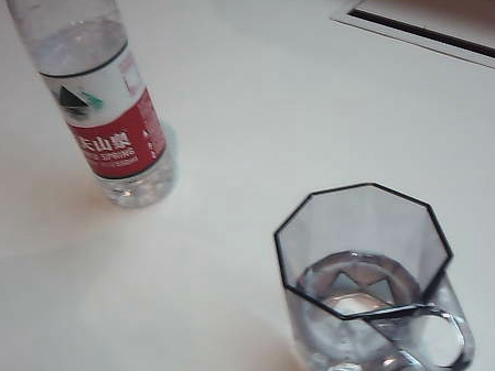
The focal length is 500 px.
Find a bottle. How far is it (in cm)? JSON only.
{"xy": [68, 23], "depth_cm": 28.0}
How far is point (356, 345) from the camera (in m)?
0.234
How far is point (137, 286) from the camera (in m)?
0.362
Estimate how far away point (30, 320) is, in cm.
35.6
